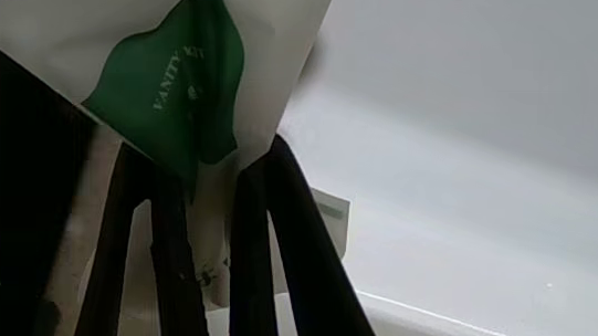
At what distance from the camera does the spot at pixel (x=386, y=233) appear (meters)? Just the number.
0.424
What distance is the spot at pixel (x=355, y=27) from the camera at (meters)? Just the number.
0.393
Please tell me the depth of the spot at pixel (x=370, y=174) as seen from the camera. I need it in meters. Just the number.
0.413
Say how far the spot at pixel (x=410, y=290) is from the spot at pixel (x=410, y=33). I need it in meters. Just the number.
0.145
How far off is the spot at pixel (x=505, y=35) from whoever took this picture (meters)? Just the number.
0.406
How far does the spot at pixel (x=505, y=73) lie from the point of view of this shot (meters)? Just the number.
0.411
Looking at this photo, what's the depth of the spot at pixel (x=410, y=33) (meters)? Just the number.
0.398
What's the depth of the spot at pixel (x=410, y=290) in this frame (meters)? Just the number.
0.435
